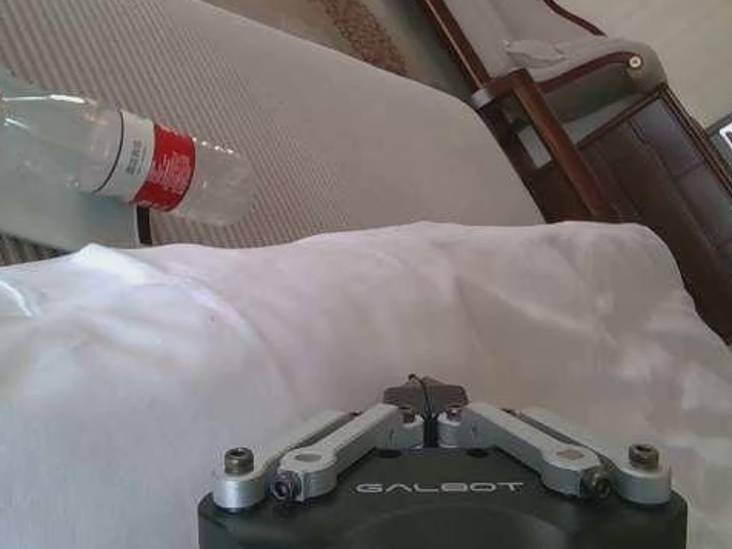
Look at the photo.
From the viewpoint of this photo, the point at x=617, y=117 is 2.771 m away.
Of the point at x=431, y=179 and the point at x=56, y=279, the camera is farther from the point at x=431, y=179.
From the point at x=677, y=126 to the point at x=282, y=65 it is 2.406 m.
